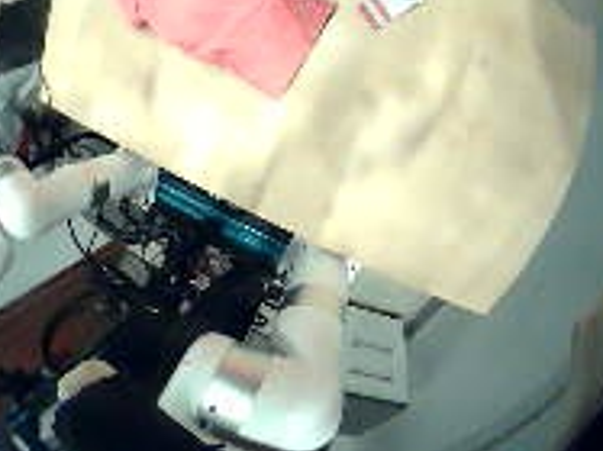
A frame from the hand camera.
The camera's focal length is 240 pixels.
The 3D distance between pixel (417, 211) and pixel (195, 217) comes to 16.8 inches.
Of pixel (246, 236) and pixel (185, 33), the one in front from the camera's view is pixel (185, 33).
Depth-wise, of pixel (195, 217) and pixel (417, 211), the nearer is pixel (417, 211).
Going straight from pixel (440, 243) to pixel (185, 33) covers 20.8 inches.
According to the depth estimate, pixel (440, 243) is 15.1 inches from the camera.
